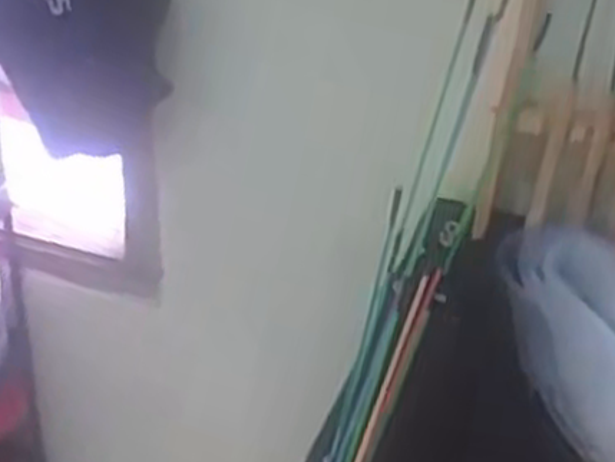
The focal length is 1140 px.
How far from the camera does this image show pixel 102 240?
1.452 meters

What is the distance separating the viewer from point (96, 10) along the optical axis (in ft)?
3.654

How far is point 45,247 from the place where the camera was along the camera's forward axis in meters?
1.471

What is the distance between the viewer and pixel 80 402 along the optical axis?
156.1 centimetres

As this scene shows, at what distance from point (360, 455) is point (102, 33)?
2.238ft

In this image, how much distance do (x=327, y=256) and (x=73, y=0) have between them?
450 millimetres

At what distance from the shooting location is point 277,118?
52.69 inches

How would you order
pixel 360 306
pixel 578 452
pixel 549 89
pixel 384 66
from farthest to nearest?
pixel 360 306
pixel 384 66
pixel 549 89
pixel 578 452

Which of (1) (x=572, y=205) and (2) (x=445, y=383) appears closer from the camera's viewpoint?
(2) (x=445, y=383)

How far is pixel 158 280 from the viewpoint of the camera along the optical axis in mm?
1456

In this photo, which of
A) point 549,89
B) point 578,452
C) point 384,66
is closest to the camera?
point 578,452

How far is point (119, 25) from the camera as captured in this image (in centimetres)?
112.7

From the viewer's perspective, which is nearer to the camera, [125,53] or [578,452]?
[578,452]

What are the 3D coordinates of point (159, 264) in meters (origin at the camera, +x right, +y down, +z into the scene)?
(-0.188, 0.043, 1.443)

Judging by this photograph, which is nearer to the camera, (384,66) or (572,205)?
(572,205)

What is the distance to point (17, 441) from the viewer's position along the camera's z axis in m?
1.547

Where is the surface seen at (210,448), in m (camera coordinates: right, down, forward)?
(-0.131, 0.292, 1.528)

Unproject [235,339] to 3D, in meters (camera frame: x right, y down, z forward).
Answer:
(-0.092, 0.139, 1.462)

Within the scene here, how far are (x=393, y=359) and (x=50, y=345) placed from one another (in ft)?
3.608

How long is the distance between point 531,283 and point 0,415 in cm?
83.3

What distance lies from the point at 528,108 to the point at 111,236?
607mm

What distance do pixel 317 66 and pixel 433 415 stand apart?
1.636 feet

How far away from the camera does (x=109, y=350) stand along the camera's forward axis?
1522 mm
